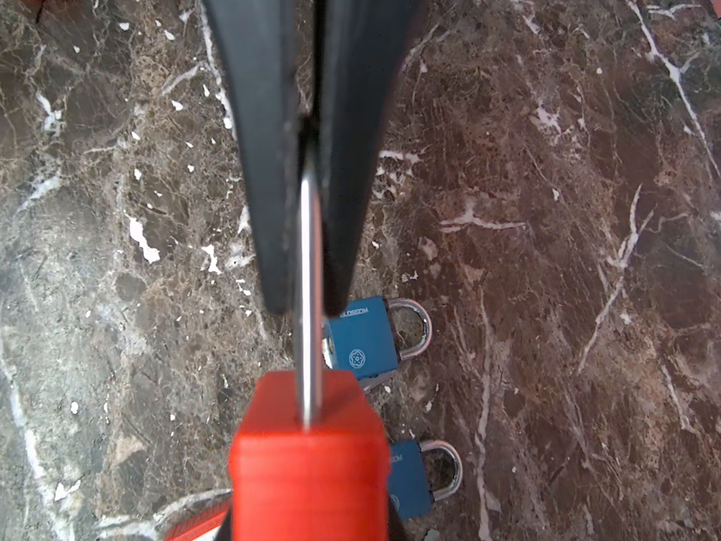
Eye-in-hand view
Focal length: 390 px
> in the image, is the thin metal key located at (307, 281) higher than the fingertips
Yes.
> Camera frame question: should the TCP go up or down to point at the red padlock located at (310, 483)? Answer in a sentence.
To point right at the red padlock located at (310, 483), the image-frame shift for the gripper is up.
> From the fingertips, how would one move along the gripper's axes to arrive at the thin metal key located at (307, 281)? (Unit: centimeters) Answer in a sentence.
The displacement from the fingertips to the thin metal key located at (307, 281) in the end-effector frame is 0.1 cm right, 5.9 cm up and 1.1 cm back.
